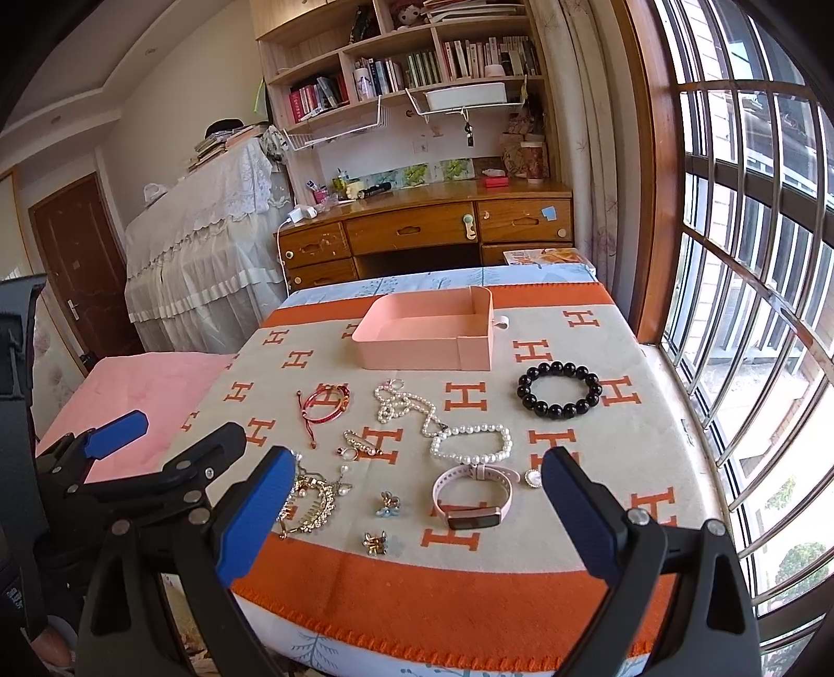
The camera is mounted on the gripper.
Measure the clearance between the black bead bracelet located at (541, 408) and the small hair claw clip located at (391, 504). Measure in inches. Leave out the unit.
6.1

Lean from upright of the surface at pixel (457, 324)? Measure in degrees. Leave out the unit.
88

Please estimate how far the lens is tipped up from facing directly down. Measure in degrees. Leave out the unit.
57

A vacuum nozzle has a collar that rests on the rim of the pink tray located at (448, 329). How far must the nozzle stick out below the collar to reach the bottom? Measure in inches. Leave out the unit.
1.7

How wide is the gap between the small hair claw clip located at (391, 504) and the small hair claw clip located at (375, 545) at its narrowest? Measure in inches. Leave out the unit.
1.0

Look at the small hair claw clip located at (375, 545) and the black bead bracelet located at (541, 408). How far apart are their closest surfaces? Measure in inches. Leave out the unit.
7.2

